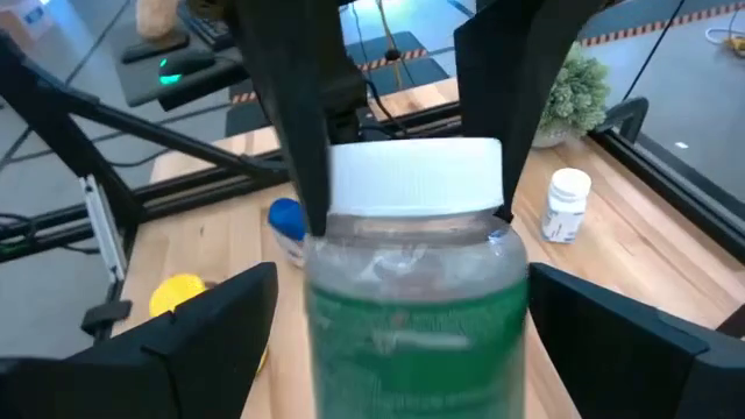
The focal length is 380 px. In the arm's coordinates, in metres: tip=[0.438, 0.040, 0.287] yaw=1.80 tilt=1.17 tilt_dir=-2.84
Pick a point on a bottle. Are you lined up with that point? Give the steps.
Bottle: pixel (417, 261)
Where the gripper would land if it went straight down: (405, 275)
Gap right in the image ≈ 0.005 m
Gap up in the image ≈ -0.011 m (measured parallel to the ground, though from here the point appears above the landing spot)
Image right, in the arm's axes = (cos(yaw), sin(yaw)) = (cos(1.80), sin(1.80)) = (-0.227, 0.974)
Image up, in the arm's axes = (-sin(yaw), cos(yaw)) = (-0.974, -0.227)
Move = gap right × image right + gap up × image up = 0.005 × (-0.227, 0.974) + (-0.011) × (-0.974, -0.227) = (0.010, 0.007) m
Goal = tip + move = (0.438, 0.040) + (0.010, 0.007) = (0.448, 0.047) m
Distance to move = √(0.010² + 0.007²) = 0.012 m
Lined up (within 0.02 m)? 0.012 < 0.02, so yes
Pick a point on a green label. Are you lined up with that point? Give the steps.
Green label: pixel (417, 361)
Where the gripper would land if it went straight down: (405, 275)
Gap right in the image ≈ 0.002 m
Gap up in the image ≈ -0.027 m
Image right, in the arm's axes = (cos(yaw), sin(yaw)) = (cos(1.80), sin(1.80)) = (-0.227, 0.974)
Image up, in the arm's axes = (-sin(yaw), cos(yaw)) = (-0.974, -0.227)
Move = gap right × image right + gap up × image up = 0.002 × (-0.227, 0.974) + (-0.027) × (-0.974, -0.227) = (0.026, 0.008) m
Goal = tip + move = (0.438, 0.040) + (0.026, 0.008) = (0.464, 0.048) m
Distance to move = √(0.026² + 0.008²) = 0.027 m
Lined up (within 0.02 m)? 0.027 ≥ 0.02, so no
